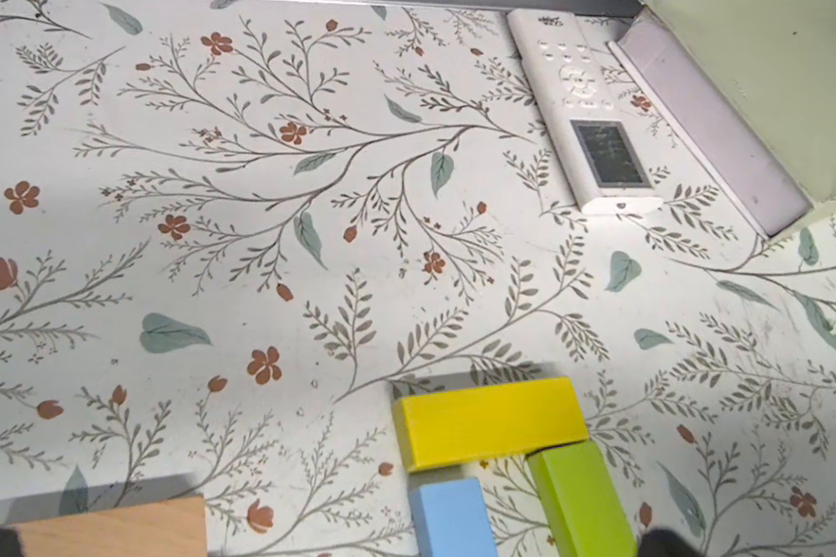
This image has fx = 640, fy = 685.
Quick one: the yellow block seen at [455, 426] or the remote control, which is farther out from the camera? -> remote control
wondering how long the remote control is
Report lengths in inches. Digits only. -> 6
